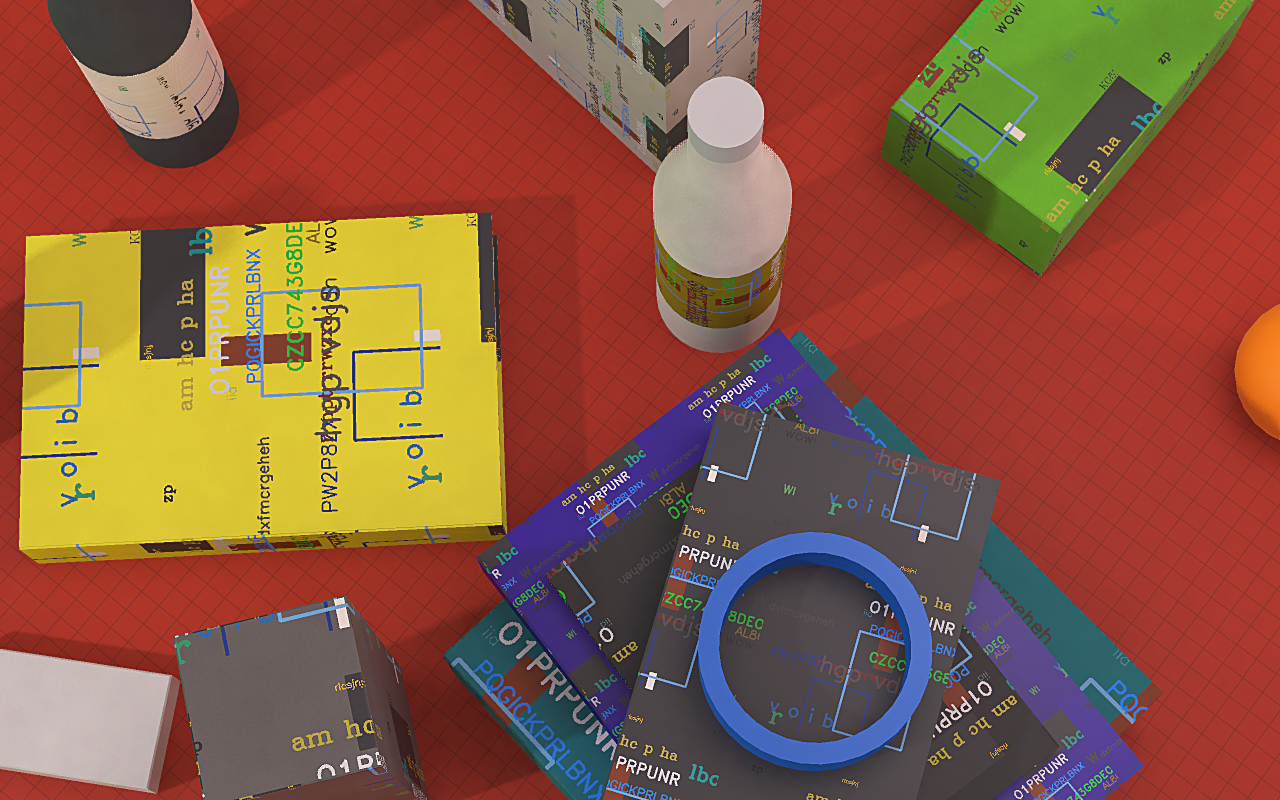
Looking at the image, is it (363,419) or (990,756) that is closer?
(990,756)

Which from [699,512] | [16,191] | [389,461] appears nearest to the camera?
[699,512]

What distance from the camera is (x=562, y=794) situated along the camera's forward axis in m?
1.073

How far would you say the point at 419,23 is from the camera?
1.176 meters

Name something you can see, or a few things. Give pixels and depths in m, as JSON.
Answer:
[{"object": "bottle", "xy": [721, 222], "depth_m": 0.973}]

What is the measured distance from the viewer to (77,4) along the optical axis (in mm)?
1001

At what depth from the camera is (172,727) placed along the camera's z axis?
108.4 centimetres

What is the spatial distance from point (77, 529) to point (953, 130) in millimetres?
446

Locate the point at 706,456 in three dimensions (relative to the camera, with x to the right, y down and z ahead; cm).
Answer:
(2.8, 2.3, 96.9)

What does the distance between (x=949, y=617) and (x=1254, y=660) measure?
211 millimetres

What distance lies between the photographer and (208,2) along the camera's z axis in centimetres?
118.1

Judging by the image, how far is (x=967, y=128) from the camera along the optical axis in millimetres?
1087

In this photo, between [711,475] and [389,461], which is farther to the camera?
[389,461]

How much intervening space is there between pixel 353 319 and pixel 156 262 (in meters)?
0.099

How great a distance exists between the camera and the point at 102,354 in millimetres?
1098

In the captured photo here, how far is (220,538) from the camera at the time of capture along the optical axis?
1074 millimetres

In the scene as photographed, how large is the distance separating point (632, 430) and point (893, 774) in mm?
252

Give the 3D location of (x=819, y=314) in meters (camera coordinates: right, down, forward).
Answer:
(0.087, -0.041, 1.131)
